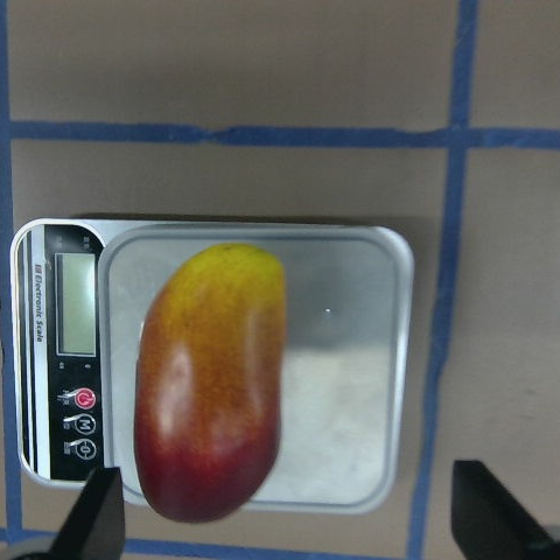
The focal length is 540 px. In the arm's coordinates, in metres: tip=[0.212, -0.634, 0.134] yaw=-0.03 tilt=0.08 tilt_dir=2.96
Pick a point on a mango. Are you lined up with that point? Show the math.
Mango: pixel (208, 431)
Where the gripper would land: (284, 405)
Gap right in the image ≈ -0.029 m
Gap up in the image ≈ -0.004 m
Image right, in the arm's axes = (cos(yaw), sin(yaw)) = (cos(-0.03), sin(-0.03)) = (1.000, -0.030)
Image up, in the arm's axes = (-sin(yaw), cos(yaw)) = (0.030, 1.000)
Move = gap right · image right + gap up · image up = -0.029 · (1.000, -0.030) + (-0.004) · (0.030, 1.000) = (-0.029, -0.003) m
Goal = tip + move = (0.212, -0.634) + (-0.029, -0.003) = (0.183, -0.637) m
Distance to move = √((-0.029)² + (-0.003)²) = 0.029 m
Lined up (within 0.02 m)? 0.029 ≥ 0.02, so no
